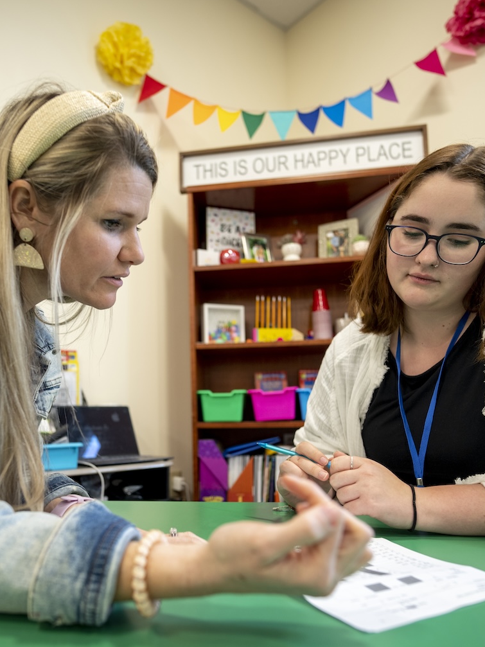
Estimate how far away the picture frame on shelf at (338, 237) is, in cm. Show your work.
Edges: (317, 234), (359, 234)
Physical size ≈ 19.6 cm
Size in pixels = 359 - 317 = 42 px
Focal length ≈ 590 px
Depth = focal length * physical size / size in pixels = 590 * 19.6 / 42 = 275.3 cm
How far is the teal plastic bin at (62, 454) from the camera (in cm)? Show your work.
Edges: (41, 457), (78, 455)
Physical size ≈ 12.2 cm
Size in pixels = sqrt((78 - 41)^2 + (457 - 455)^2) = 37 px
Depth = focal length * physical size / size in pixels = 590 * 12.2 / 37 = 194.5 cm
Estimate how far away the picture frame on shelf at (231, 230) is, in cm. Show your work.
Edges: (206, 229), (255, 229)
Physical size ≈ 24.0 cm
Size in pixels = 255 - 206 = 49 px
Depth = focal length * physical size / size in pixels = 590 * 24.0 / 49 = 289.0 cm
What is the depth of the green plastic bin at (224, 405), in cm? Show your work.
Edges: (197, 393), (246, 393)
Physical size ≈ 22.1 cm
Size in pixels = 246 - 197 = 49 px
Depth = focal length * physical size / size in pixels = 590 * 22.1 / 49 = 266.1 cm
